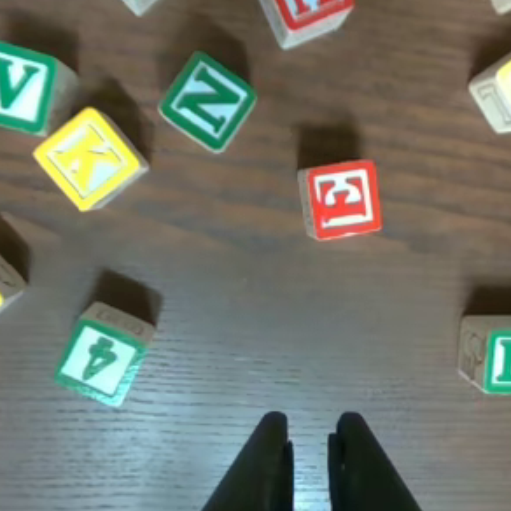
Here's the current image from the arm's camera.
Would lifting the red-lettered cube seen at x=340, y=191 straight up in the picture leave it on the left side of the image?
(a) no
(b) yes
(a) no
To keep the yellow block seen at x=90, y=161 from colliding with the green block seen at x=207, y=104, which sideways direction in the image should it not be moved, left or right?
(a) right
(b) left
(a) right
If the green block seen at x=207, y=104 and the red-lettered cube seen at x=340, y=191 traded places, would the green block seen at x=207, y=104 then be on the right or left of the red-lettered cube seen at x=340, y=191 in the photo?
(a) left
(b) right
(b) right
